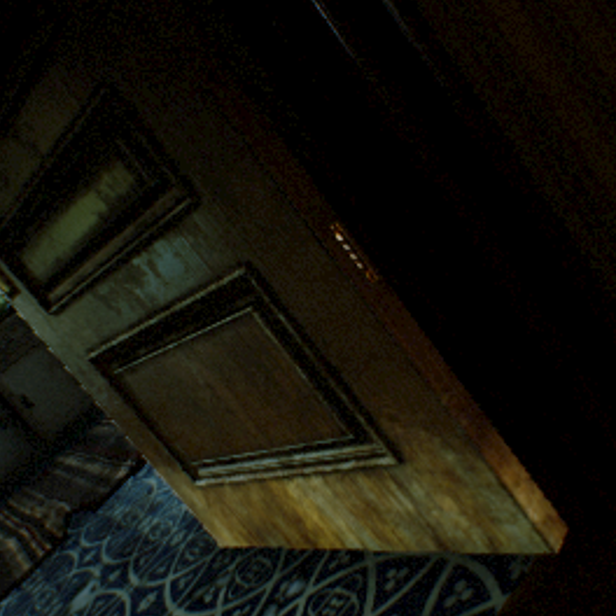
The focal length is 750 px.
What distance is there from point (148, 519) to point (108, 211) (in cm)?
184

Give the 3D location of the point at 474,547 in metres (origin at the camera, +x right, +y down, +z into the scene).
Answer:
(0.33, 0.47, 1.46)

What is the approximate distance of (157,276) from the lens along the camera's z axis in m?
1.55

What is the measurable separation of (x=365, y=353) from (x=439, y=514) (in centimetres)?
40

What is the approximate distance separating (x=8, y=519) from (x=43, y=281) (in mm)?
3466

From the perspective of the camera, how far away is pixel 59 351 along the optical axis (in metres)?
2.12

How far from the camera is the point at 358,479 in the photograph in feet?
5.13

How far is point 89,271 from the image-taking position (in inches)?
67.7

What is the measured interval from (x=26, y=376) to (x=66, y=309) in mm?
4242

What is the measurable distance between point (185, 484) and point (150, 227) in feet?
3.21

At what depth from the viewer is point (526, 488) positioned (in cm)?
131

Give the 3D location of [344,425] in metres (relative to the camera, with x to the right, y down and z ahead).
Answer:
(0.07, 0.23, 1.46)

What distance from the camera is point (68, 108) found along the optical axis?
1.37m

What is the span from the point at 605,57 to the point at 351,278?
26.3 inches

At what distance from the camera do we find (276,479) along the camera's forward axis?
1.79 m

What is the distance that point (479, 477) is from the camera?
1.31m

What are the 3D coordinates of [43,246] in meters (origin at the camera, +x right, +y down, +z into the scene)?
(-0.62, -0.15, 1.76)

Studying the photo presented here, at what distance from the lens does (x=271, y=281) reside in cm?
132
